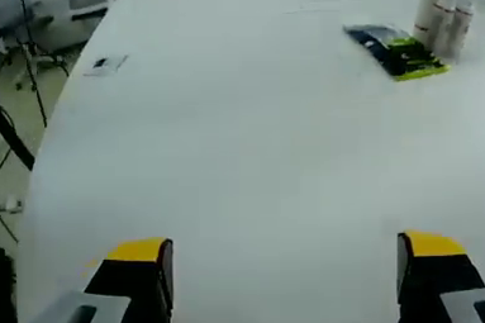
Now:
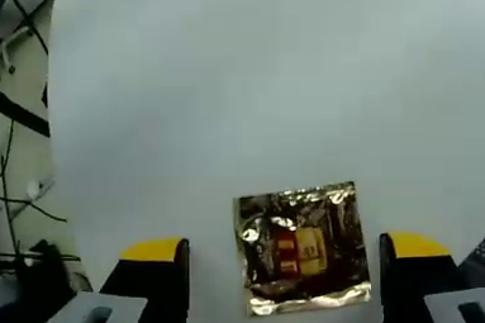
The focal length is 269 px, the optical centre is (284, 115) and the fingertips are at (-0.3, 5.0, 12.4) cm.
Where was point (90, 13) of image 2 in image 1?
[87, 119]
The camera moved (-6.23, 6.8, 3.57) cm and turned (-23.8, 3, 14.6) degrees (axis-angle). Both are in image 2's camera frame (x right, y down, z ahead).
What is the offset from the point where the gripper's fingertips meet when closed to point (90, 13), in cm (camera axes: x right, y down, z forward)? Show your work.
Match in image 1: (87, 119)
Lens distortion: too large to triangulate
Depth by eye ≈ 20.3 cm
Right of the camera ≈ -19.5 cm
Down from the camera ≈ -10.2 cm
From the fingertips = (right, down, depth) - fingertips = (-19.5, -10.2, 20.3) - (-0.3, 5.0, 12.4) = (-19.2, -15.2, 7.9) cm
Between the fingers? no
